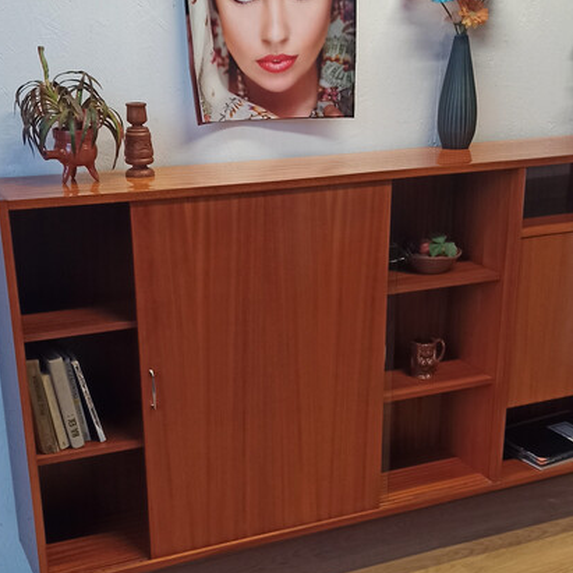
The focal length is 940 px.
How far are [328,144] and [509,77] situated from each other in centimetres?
64

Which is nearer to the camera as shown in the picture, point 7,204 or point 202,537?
point 7,204

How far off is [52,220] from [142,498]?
2.43 ft

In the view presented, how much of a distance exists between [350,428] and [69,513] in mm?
751

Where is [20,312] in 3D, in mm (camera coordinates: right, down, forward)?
(-577, 57, 2043)

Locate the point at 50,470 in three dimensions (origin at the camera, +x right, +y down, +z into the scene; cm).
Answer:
(-59, 46, 238)

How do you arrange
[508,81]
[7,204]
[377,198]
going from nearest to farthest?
[7,204], [377,198], [508,81]

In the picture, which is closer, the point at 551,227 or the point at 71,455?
the point at 71,455

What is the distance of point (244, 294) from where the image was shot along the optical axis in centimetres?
216

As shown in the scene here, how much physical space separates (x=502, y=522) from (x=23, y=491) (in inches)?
55.7

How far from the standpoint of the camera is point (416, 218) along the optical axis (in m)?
2.46

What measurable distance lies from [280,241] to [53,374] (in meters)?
0.59

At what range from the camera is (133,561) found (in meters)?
2.24

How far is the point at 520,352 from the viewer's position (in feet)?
8.59

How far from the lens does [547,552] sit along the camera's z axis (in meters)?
2.67

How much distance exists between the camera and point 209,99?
7.72 feet

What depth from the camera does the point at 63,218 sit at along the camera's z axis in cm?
223

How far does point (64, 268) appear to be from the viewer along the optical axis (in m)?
2.26

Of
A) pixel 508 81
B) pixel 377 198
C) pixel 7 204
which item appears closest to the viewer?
pixel 7 204

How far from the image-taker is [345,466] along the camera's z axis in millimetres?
2404

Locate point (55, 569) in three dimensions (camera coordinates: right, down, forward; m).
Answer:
(-0.53, 0.65, 2.19)

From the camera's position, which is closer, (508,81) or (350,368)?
(350,368)

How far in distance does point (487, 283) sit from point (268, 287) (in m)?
0.71
